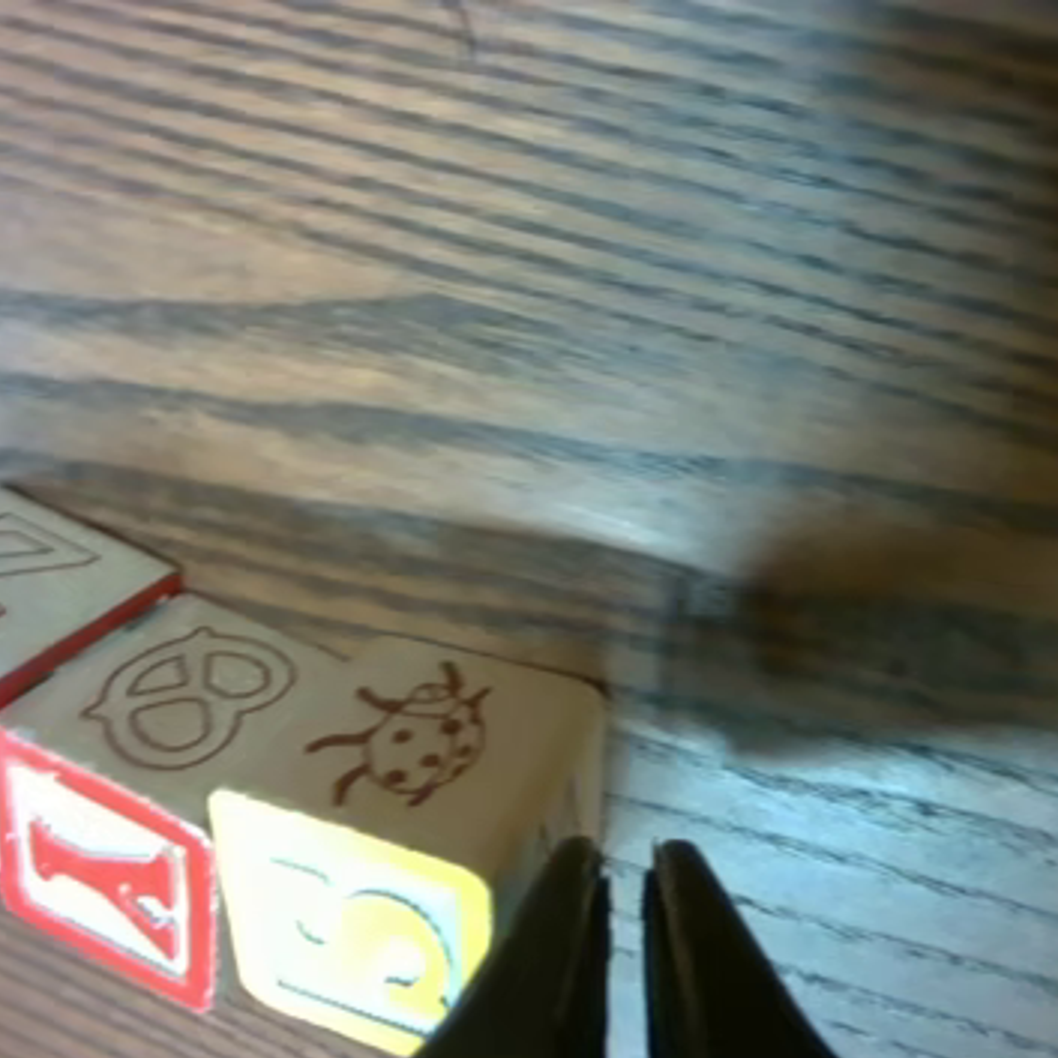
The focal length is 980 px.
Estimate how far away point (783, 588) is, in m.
0.10
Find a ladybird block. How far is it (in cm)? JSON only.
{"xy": [394, 825], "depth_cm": 9.0}
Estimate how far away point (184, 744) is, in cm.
10.2
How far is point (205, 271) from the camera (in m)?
0.10
